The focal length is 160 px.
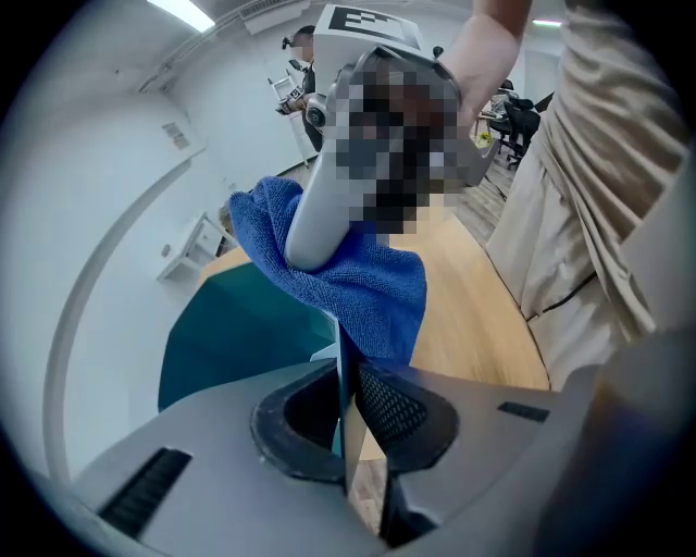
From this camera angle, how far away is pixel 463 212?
139.3 cm

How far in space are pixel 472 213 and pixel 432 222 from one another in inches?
54.90

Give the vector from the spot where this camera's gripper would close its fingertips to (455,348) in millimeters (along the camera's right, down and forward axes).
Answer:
(216, 95, 188)

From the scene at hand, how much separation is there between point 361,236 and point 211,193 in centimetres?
382.4

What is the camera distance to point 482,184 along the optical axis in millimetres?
1524

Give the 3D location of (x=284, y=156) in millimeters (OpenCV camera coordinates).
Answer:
(-1424, -2698, 2973)

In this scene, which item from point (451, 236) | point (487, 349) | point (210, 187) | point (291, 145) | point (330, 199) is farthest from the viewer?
point (291, 145)

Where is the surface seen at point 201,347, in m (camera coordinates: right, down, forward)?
(-0.193, 0.090, 0.162)

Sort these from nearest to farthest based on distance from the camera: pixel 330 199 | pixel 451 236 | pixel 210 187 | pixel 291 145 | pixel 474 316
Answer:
pixel 330 199 < pixel 474 316 < pixel 451 236 < pixel 210 187 < pixel 291 145

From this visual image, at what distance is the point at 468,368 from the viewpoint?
0.887 ft

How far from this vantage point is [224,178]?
276.1 centimetres

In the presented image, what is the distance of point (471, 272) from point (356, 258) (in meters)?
0.403

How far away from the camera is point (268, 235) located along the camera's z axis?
0.348ft

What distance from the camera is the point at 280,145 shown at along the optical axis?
2758mm

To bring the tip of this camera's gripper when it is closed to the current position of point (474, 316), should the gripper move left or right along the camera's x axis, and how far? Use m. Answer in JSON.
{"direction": "right", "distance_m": 0.277}

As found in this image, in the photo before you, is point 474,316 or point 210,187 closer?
point 474,316

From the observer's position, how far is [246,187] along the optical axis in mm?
3252

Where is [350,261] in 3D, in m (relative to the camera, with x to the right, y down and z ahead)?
(0.001, -0.012, 0.109)

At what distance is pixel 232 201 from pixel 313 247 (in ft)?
0.254

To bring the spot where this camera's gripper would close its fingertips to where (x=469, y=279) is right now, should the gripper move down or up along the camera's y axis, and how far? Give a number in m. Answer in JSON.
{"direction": "up", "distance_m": 0.053}

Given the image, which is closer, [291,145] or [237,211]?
[237,211]

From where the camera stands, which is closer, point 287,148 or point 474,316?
point 474,316

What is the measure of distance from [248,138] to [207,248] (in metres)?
2.418

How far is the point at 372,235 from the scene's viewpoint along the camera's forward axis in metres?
0.110

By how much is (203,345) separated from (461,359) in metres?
0.448

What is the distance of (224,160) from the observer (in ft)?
8.455

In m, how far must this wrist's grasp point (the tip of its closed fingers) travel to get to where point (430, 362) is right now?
0.277
